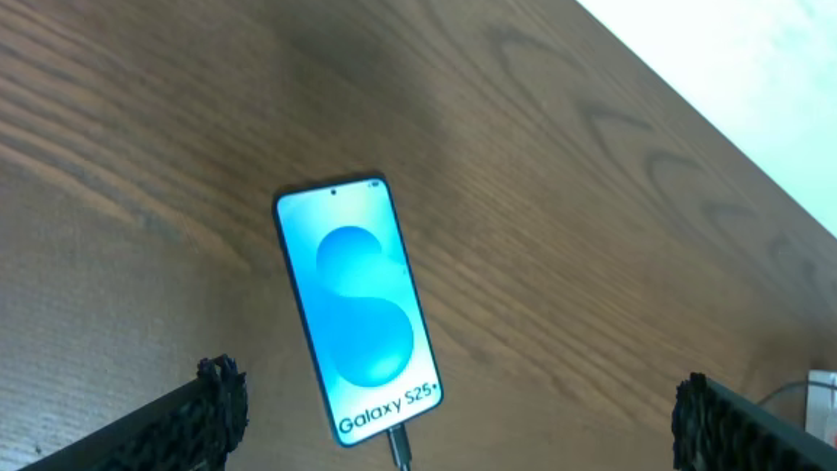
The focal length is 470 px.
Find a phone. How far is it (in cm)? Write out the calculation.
Location: (337, 226)
Endpoints: (326, 182), (391, 425)
Apparent size = sqrt((391 - 326)^2 + (425 - 182)^2) = 252 px
Actual size ≈ 15.8 cm
Distance = focal length * actual size / apparent size = 470 * 15.8 / 252 = 29.5 cm
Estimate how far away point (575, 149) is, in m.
0.422
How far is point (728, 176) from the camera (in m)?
0.551
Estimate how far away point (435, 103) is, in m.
0.352
